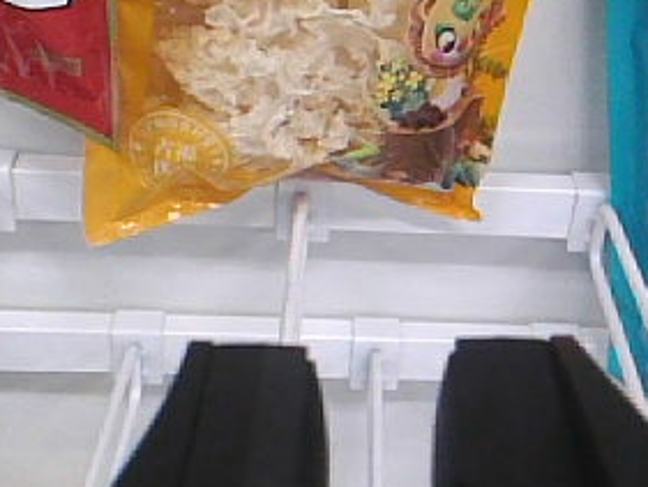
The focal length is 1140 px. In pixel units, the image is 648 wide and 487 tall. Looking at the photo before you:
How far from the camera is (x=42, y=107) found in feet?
1.51

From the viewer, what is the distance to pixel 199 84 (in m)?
0.44

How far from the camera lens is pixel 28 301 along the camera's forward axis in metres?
0.61

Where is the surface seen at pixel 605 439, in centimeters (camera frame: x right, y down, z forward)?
(2.3, 1.6, 9.5)

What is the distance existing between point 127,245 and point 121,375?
66mm

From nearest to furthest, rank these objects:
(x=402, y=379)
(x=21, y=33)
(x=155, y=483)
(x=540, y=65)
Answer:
(x=155, y=483) < (x=21, y=33) < (x=540, y=65) < (x=402, y=379)

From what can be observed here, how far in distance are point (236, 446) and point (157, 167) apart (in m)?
0.37

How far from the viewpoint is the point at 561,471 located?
9.6 cm

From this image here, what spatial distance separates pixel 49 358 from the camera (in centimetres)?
60.0

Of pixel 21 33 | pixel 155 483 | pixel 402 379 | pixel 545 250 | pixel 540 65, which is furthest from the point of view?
pixel 402 379

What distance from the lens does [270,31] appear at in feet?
1.42

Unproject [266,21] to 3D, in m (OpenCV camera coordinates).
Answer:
(-0.023, -0.084, 0.430)

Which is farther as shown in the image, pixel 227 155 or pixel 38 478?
pixel 38 478

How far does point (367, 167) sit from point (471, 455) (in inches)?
15.13

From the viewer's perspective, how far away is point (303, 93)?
0.45m

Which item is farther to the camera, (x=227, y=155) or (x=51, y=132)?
(x=51, y=132)

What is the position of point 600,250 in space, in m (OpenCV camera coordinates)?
(0.132, 0.004, 0.541)

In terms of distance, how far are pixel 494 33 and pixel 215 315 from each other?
0.23 meters

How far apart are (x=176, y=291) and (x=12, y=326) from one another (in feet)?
0.27

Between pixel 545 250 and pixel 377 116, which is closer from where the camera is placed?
pixel 377 116

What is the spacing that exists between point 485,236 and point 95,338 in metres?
0.20

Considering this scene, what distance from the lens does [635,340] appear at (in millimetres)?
533

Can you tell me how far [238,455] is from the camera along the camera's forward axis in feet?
0.32
